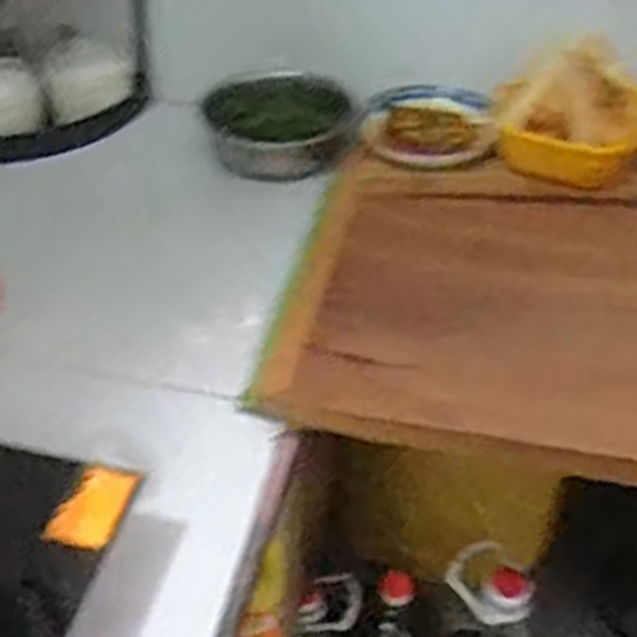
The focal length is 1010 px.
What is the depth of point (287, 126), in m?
1.36
